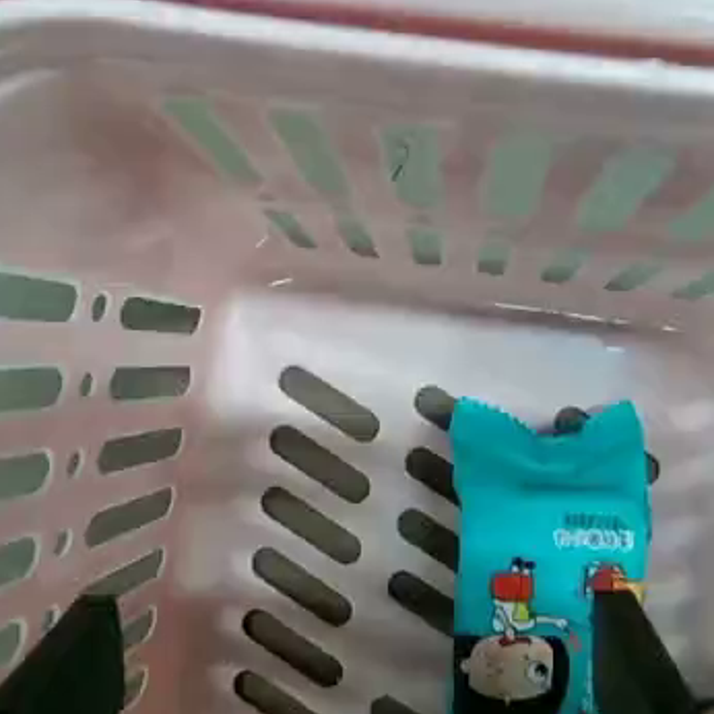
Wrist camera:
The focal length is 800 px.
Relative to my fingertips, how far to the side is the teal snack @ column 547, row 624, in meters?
0.043 to the right

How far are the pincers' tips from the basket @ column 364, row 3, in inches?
4.4

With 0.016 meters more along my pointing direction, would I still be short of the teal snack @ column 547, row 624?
yes

